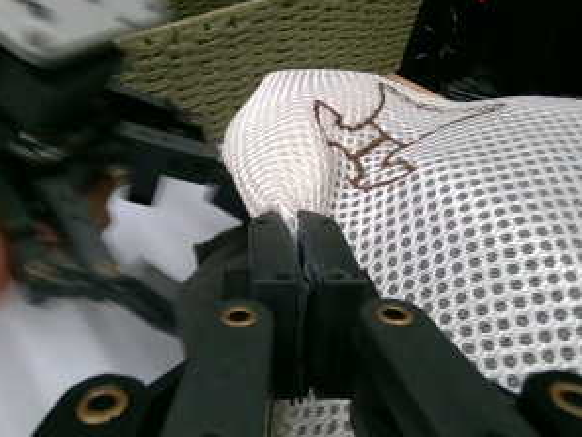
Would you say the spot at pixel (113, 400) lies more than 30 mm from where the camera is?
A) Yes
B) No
A)
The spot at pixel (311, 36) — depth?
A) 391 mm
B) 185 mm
A)
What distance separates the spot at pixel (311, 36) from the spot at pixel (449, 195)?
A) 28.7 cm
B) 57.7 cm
A)
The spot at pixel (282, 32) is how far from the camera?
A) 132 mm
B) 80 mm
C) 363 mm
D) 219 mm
C)
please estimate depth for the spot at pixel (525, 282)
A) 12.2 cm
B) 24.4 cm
A)
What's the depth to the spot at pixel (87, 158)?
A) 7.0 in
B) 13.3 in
A)
